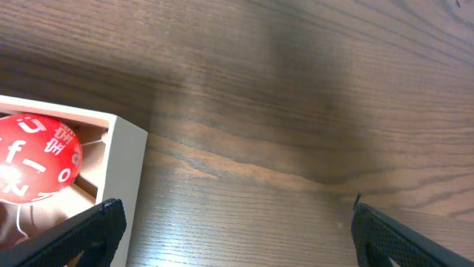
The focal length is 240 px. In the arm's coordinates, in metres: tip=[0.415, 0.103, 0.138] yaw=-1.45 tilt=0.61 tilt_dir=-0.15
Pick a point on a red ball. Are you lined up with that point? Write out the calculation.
Red ball: at (40, 144)
Going straight down, the gripper lands at: (208, 190)
Gap right in the picture ≈ -0.113 m
Gap up in the picture ≈ 0.036 m
Picture right, in the arm's axes = (cos(yaw), sin(yaw)) = (cos(-1.45), sin(-1.45)) = (0.121, -0.993)
Picture up, in the arm's axes = (-sin(yaw), cos(yaw)) = (0.993, 0.121)
Move = gap right × picture right + gap up × picture up = -0.113 × (0.121, -0.993) + 0.036 × (0.993, 0.121) = (0.022, 0.117) m
New position = tip + move = (0.415, 0.103) + (0.022, 0.117) = (0.437, 0.220) m
Length of the move = √(0.022² + 0.117²) = 0.119 m
Lined up (within 0.02 m)? 0.119 ≥ 0.02, so no
